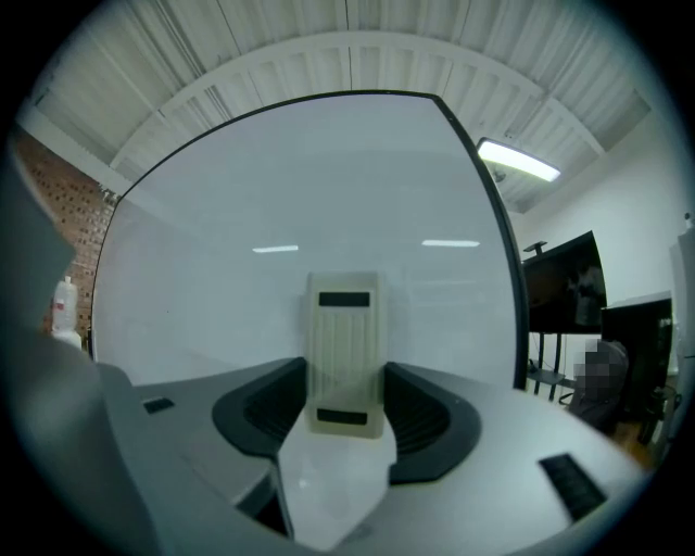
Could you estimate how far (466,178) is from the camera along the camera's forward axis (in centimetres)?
15.6

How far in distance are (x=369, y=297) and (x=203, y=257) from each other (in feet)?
0.73

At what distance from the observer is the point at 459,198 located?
0.499ft

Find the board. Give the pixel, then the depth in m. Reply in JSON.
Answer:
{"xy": [270, 217], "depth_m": 0.175}

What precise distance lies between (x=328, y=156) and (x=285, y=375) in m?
0.23

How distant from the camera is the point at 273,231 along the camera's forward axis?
17.0 centimetres

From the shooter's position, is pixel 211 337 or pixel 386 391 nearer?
pixel 386 391

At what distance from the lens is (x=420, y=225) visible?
15.1 centimetres

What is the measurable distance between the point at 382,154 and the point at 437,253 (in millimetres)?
141

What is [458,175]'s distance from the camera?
15.8cm

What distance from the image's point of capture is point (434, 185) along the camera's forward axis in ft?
0.52

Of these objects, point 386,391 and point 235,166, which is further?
point 235,166

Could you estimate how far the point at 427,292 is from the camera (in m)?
0.14

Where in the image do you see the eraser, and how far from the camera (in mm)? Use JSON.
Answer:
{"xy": [344, 352], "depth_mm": 95}

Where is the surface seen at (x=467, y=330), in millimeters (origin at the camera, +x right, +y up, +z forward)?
(110, -51, 124)

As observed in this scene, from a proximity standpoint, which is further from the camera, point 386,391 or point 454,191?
point 454,191

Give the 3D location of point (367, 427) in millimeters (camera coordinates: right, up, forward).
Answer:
(14, -101, 85)

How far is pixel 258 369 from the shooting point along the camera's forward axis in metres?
0.07

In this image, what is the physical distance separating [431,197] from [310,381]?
0.662 feet
